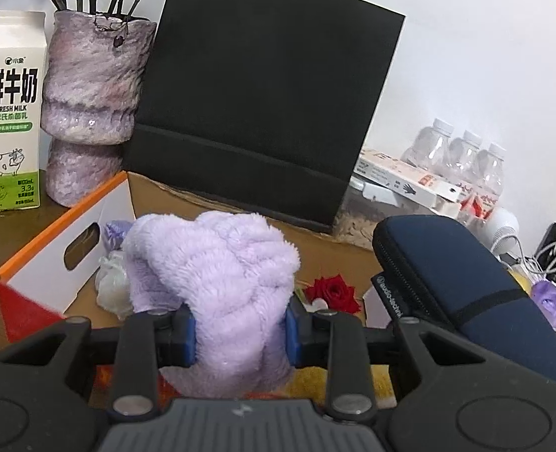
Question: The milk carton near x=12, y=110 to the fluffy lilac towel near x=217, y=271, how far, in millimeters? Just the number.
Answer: 347

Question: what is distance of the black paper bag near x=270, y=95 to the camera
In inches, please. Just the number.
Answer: 14.9

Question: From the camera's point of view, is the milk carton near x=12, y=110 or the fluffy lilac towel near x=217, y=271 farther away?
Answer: milk carton

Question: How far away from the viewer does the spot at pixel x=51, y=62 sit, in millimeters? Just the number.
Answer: 325

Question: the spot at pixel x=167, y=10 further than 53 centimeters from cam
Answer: No.

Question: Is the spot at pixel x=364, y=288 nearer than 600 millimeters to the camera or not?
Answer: Yes.

